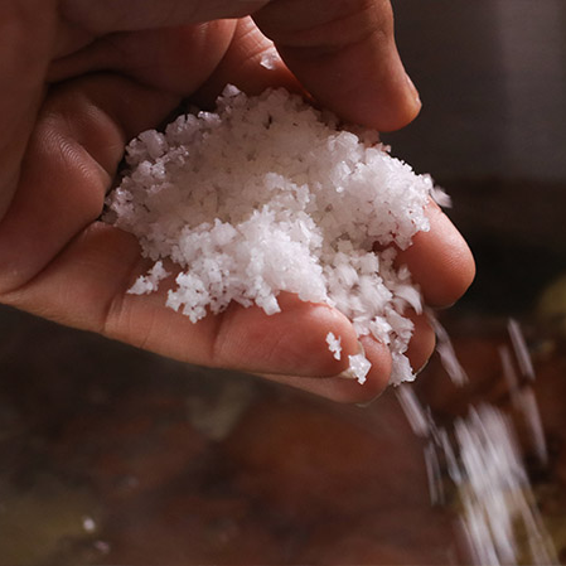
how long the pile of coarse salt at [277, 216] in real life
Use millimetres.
Best guess, 67 mm.
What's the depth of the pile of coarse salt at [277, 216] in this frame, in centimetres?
Close to 27.8 cm.
